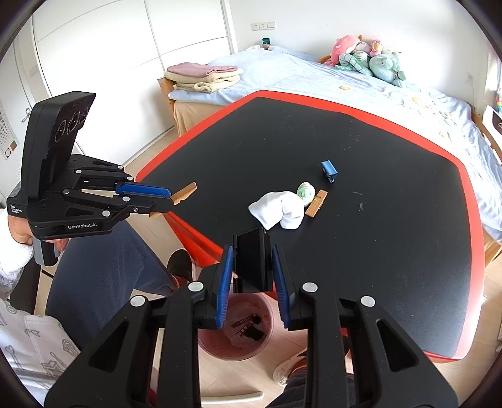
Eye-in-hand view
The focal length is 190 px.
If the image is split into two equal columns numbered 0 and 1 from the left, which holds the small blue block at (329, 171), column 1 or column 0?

Column 1

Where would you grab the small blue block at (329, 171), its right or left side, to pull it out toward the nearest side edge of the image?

Right

